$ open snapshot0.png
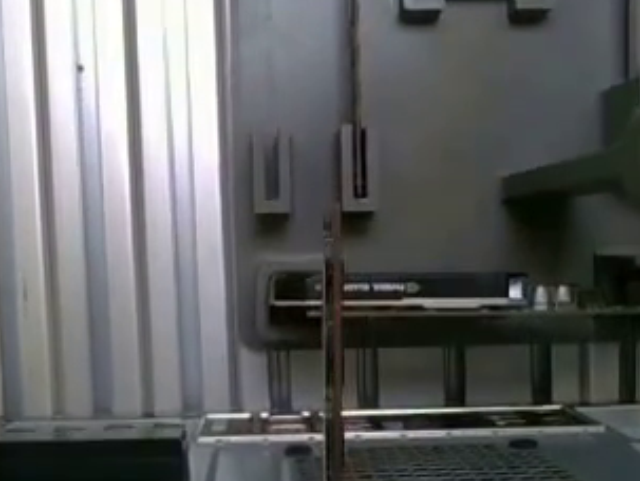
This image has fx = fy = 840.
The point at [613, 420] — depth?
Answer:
Approximately 14.6 inches
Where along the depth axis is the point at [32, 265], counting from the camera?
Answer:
Approximately 14.1 inches
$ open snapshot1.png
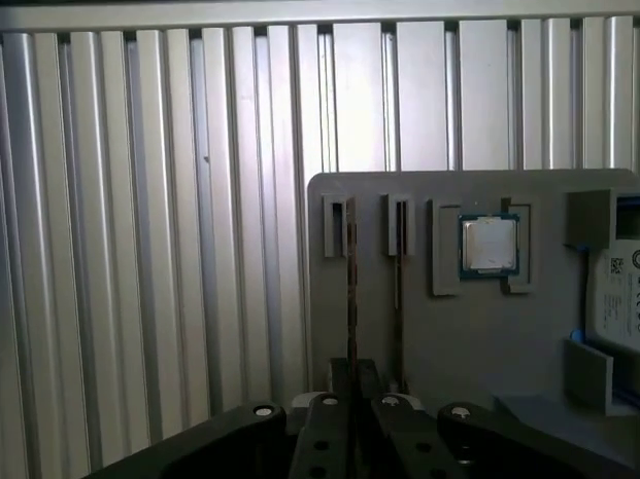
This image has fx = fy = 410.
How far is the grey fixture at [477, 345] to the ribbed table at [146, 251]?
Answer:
Approximately 8.5 inches
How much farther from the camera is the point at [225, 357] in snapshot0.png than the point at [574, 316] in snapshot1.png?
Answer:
4.3 inches
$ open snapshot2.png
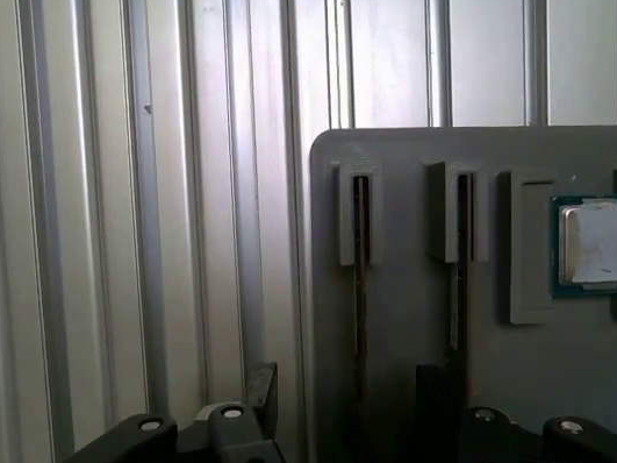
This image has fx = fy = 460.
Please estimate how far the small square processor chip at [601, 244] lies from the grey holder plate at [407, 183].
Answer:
Approximately 3.0 inches
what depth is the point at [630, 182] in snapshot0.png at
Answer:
Approximately 9.7 inches
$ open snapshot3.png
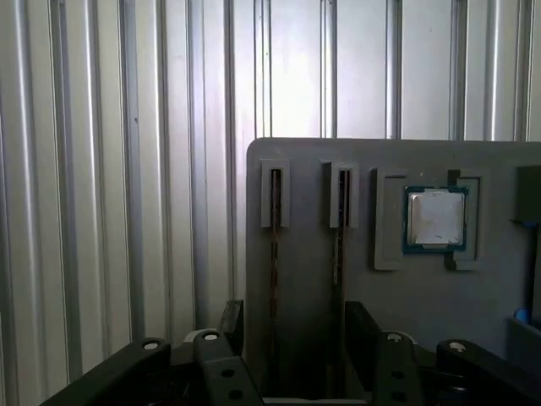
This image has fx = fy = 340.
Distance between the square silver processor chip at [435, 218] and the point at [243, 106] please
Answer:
Approximately 5.0 inches
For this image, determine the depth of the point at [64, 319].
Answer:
Approximately 8.0 inches
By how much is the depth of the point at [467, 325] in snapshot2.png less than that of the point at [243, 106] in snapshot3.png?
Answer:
1.1 inches
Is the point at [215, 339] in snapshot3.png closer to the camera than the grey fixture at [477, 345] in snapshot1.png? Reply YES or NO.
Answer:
YES
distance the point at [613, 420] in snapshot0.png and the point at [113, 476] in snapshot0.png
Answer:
Approximately 9.4 inches
